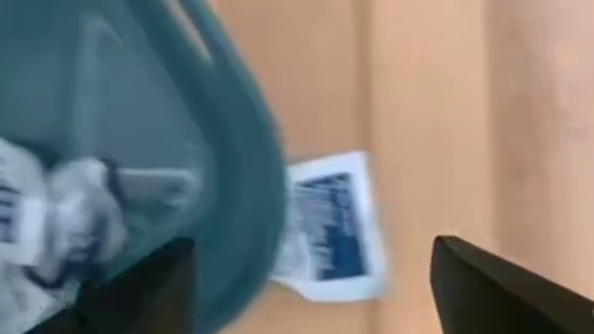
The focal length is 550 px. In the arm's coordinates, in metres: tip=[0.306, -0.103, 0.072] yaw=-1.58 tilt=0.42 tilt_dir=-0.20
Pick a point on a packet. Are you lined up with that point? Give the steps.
Packet: at (333, 260)
Where the gripper would land: (276, 232)
Error right in the image ≈ 0.018 m
Error up in the image ≈ -0.010 m
Image right, in the arm's axes = (cos(yaw), sin(yaw)) = (cos(-1.58), sin(-1.58)) = (-0.009, -1.000)
Image up, in the arm's axes = (-sin(yaw), cos(yaw)) = (1.000, -0.009)
Move = error right × image right + error up × image up = 0.018 × (-0.009, -1.000) + (-0.010) × (1.000, -0.009) = (-0.010, -0.018) m
Target = tip + move = (0.306, -0.103) + (-0.010, -0.018) = (0.296, -0.121) m
Distance to move = √((-0.010)² + (-0.018)²) = 0.021 m
Lined up (within 0.02 m)? 0.021 ≥ 0.02, so no
